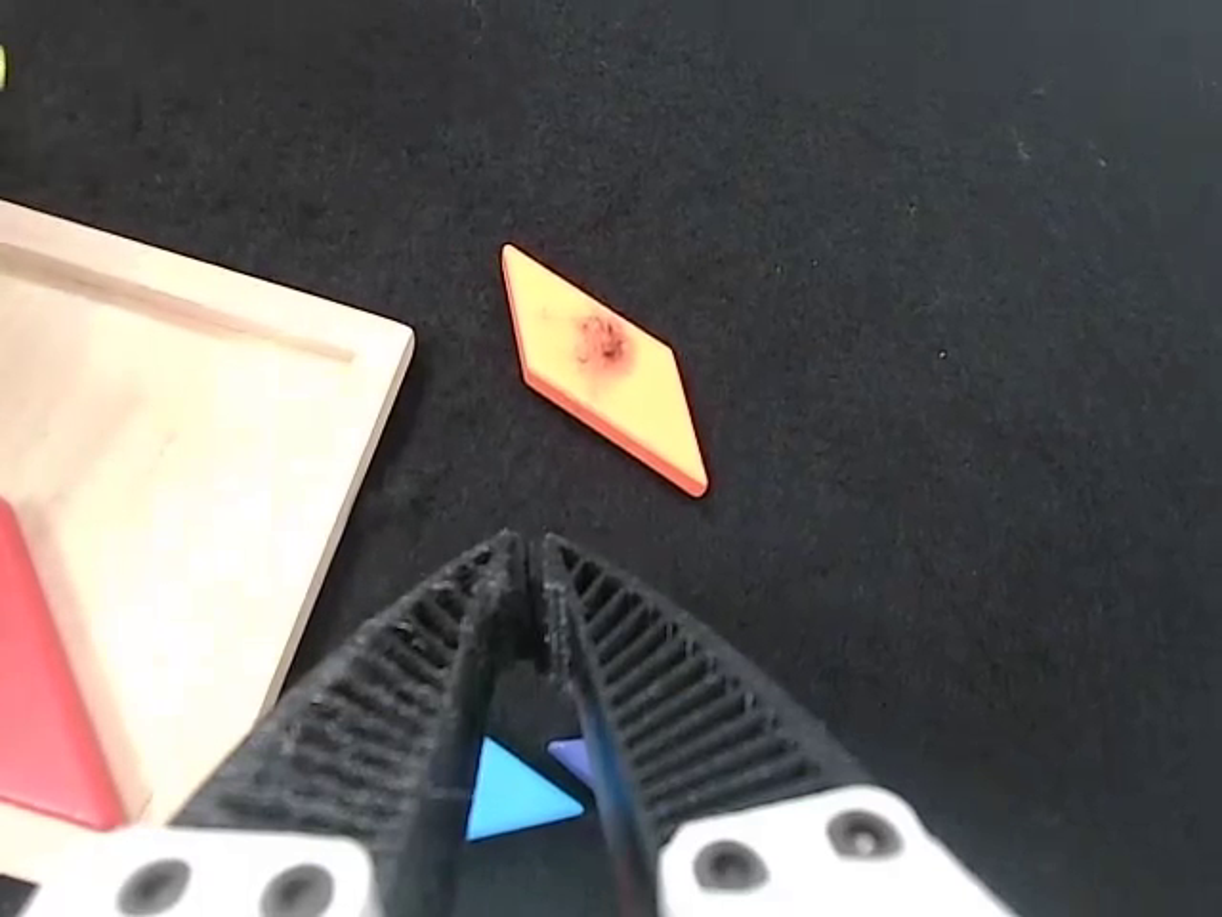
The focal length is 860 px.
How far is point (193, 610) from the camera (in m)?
0.170
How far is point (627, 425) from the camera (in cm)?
19.5
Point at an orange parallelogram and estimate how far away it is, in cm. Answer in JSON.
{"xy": [608, 363], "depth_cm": 19.9}
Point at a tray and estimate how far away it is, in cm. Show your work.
Position in the image: (191, 476)
Edge pixels: (81, 688), (210, 264)
Size in pixels = √((210 − 81)² + (688 − 264)²) = 443 px
Real size ≈ 9.3 cm
Distance from the camera = focal length × real size ÷ size in pixels = 860 × 9.3 ÷ 443 = 18.1 cm
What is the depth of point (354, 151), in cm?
22.3
